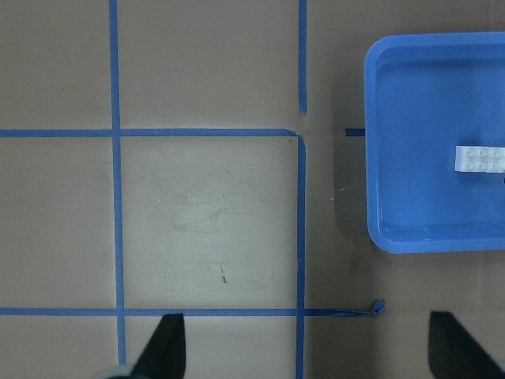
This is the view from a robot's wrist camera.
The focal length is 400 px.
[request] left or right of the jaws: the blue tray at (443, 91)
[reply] right
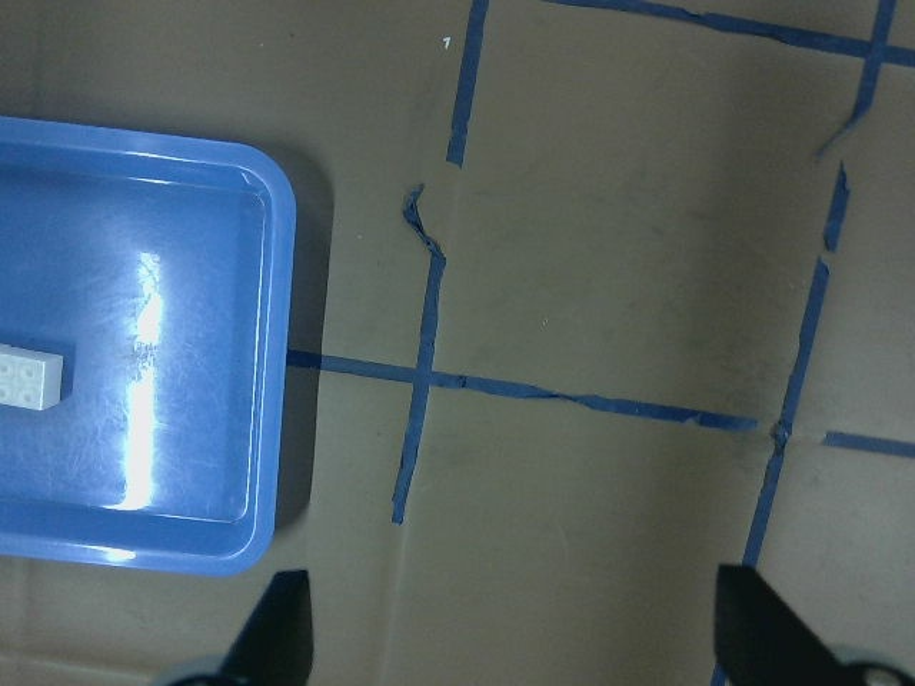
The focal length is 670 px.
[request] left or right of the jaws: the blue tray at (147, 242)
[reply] left
